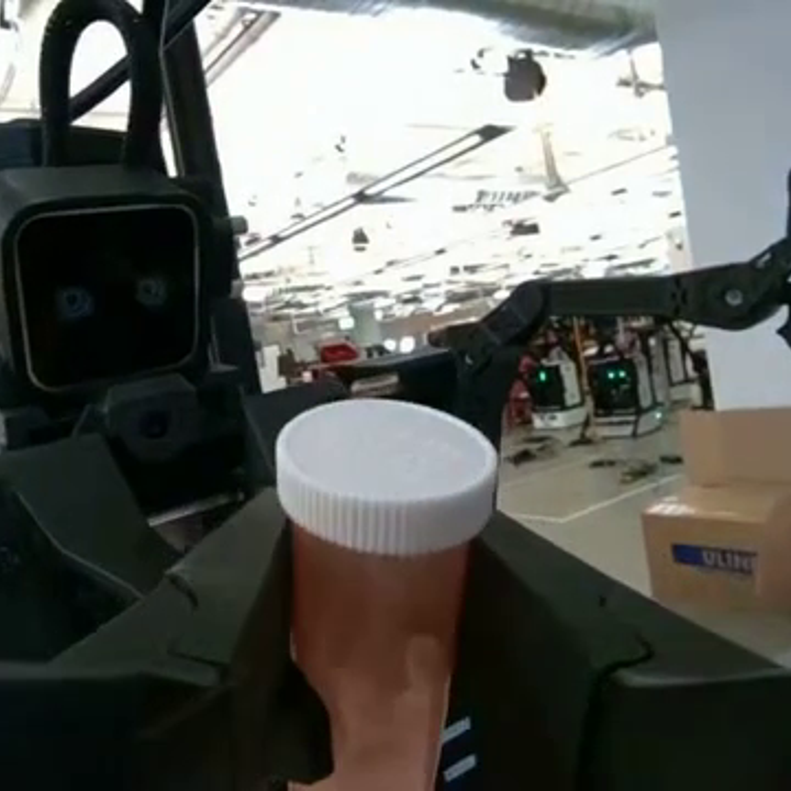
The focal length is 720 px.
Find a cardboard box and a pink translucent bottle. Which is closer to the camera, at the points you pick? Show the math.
Cardboard box: at (743, 447), depth ≈ 332.7 cm
Pink translucent bottle: at (387, 469), depth ≈ 8.8 cm
Compare the depths: 8.8 < 332.7
Answer: pink translucent bottle
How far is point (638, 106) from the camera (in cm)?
465.2
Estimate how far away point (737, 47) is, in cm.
268.9
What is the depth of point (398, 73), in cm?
437.9
